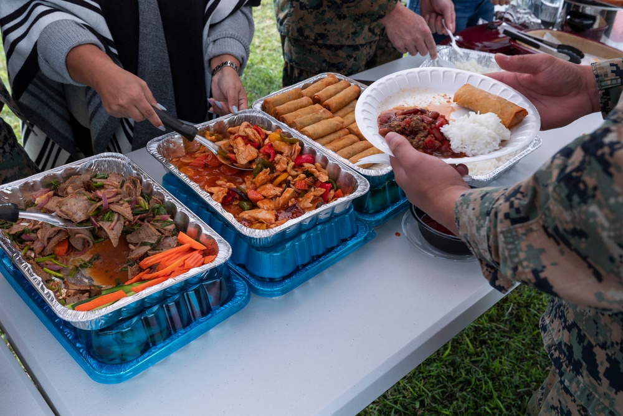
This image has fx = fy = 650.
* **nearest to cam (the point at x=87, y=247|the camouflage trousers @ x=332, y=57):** The point at x=87, y=247
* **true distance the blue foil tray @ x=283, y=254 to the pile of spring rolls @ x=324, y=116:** 36 cm
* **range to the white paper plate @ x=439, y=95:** 113 cm
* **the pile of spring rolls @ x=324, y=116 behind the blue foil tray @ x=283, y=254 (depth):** 27 cm
